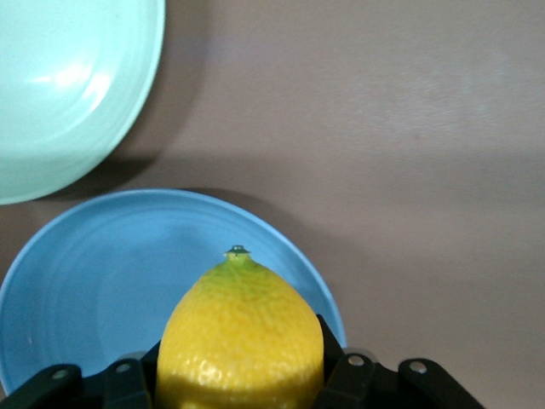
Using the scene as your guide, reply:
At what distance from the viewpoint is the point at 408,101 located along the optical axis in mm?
180

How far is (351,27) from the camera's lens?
17.4cm

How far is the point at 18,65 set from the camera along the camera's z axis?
0.584 ft

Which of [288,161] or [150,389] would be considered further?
[288,161]

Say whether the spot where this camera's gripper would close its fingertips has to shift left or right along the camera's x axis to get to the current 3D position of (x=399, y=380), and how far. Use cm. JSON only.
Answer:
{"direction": "right", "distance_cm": 5.2}

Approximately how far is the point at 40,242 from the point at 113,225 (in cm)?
3.9

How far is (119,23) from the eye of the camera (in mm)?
168

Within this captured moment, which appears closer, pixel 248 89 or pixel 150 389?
pixel 150 389

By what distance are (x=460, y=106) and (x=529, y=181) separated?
60 millimetres

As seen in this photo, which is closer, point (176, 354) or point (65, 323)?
point (176, 354)

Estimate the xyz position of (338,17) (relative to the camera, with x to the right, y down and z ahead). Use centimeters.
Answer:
(3.4, -10.0, 17.3)

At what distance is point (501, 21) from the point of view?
170 millimetres

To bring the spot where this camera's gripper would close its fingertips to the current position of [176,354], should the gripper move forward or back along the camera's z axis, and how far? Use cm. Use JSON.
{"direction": "back", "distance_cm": 6.2}

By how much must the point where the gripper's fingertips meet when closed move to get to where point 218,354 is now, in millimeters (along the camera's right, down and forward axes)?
(-6, -16, -66)

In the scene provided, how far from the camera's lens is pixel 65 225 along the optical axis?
18.1 centimetres

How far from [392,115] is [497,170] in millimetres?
69

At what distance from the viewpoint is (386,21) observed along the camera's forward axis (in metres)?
0.173

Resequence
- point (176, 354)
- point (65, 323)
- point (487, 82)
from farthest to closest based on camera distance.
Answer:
1. point (65, 323)
2. point (487, 82)
3. point (176, 354)

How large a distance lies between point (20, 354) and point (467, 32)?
0.307 meters

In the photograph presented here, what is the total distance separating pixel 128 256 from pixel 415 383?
16.6 centimetres

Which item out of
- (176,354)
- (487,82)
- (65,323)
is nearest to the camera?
(176,354)

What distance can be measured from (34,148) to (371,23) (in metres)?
0.198

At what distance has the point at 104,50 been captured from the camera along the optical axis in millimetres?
174

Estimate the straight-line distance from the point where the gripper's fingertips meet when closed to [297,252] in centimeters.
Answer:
4.7

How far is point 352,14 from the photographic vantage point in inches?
6.79

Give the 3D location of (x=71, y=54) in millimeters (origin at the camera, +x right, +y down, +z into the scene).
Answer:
(-109, -82, 176)

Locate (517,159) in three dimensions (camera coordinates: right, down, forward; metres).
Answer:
(0.137, -0.026, 0.184)
